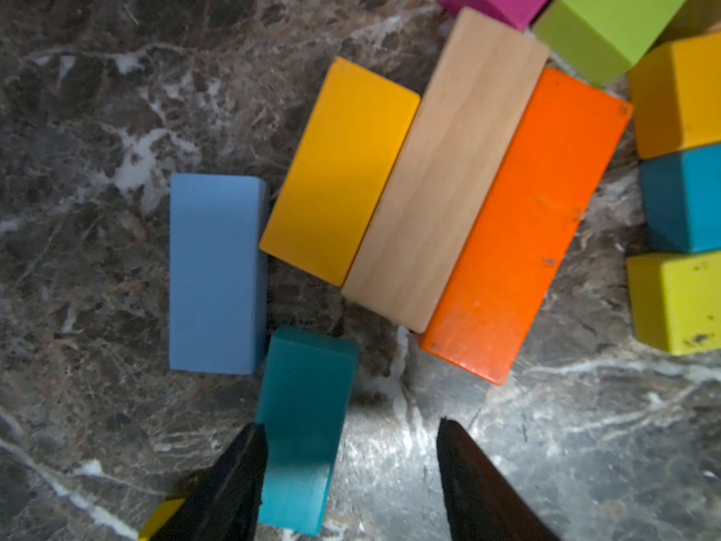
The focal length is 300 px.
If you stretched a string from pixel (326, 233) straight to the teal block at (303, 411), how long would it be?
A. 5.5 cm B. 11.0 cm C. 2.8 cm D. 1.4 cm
A
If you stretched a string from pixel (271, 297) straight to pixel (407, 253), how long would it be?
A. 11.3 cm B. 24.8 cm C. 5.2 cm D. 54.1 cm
C
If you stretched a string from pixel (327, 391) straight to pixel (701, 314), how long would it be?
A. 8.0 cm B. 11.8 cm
B
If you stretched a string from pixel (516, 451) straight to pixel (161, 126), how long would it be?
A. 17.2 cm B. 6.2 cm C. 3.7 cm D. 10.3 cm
A
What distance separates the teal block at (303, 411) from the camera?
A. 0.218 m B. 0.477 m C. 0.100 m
C
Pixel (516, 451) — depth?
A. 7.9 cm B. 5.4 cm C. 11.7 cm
C
